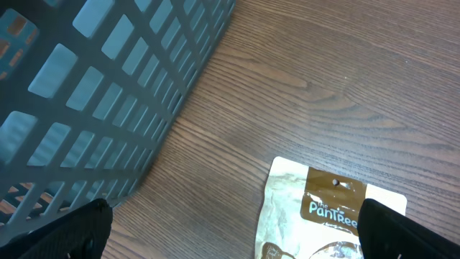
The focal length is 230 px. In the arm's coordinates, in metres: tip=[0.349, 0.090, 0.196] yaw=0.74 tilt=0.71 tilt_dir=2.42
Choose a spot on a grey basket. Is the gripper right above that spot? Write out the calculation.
Grey basket: pixel (104, 58)
Going straight down, the gripper lands at: (245, 197)
Offset right in the picture ≈ -0.077 m
Offset up in the picture ≈ 0.084 m
Picture right, in the arm's axes = (cos(yaw), sin(yaw)) = (cos(0.74), sin(0.74)) = (0.738, 0.674)
Picture up, in the arm's axes = (-sin(yaw), cos(yaw)) = (-0.674, 0.738)
Move = offset right × picture right + offset up × picture up = -0.077 × (0.738, 0.674) + 0.084 × (-0.674, 0.738) = (-0.113, 0.010) m
Target = tip + move = (0.349, 0.090) + (-0.113, 0.010) = (0.236, 0.100) m
Length of the move = √((-0.113)² + 0.010²) = 0.113 m
Lined up (within 0.02 m)? 0.113 ≥ 0.02, so no
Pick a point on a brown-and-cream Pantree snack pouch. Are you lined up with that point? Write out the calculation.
Brown-and-cream Pantree snack pouch: pixel (315, 198)
Going straight down, the gripper lands at: (245, 197)
Offset right in the picture ≈ 0.079 m
Offset up in the picture ≈ 0.001 m
Picture right, in the arm's axes = (cos(yaw), sin(yaw)) = (cos(0.74), sin(0.74)) = (0.738, 0.674)
Picture up, in the arm's axes = (-sin(yaw), cos(yaw)) = (-0.674, 0.738)
Move = offset right × picture right + offset up × picture up = 0.079 × (0.738, 0.674) + 0.001 × (-0.674, 0.738) = (0.058, 0.054) m
Target = tip + move = (0.349, 0.090) + (0.058, 0.054) = (0.407, 0.144) m
Length of the move = √(0.058² + 0.054²) = 0.079 m
Lined up (within 0.02 m)? 0.079 ≥ 0.02, so no
